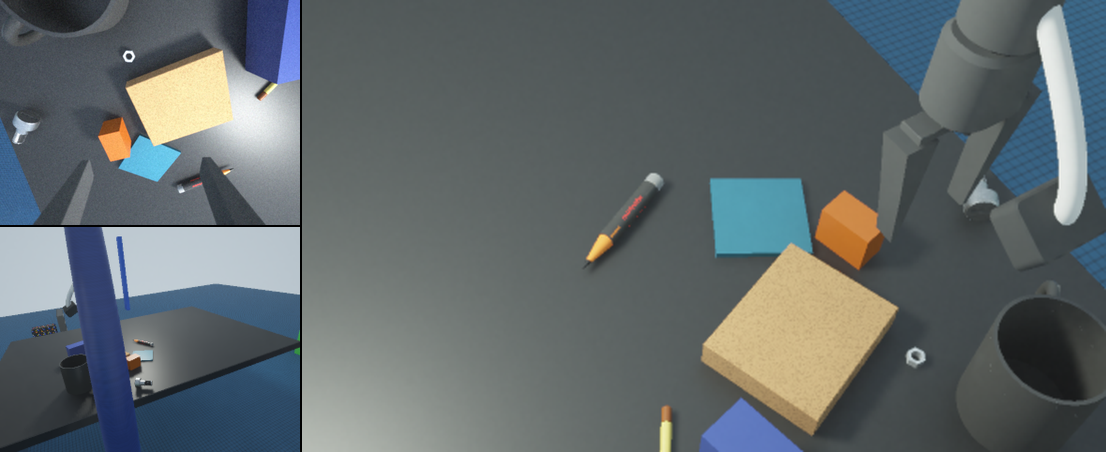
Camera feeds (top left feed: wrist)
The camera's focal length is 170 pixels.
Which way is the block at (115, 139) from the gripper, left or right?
Should be left.
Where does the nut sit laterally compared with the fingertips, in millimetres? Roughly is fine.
It comes to 22 mm to the left.
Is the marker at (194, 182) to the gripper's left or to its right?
Hmm, right.
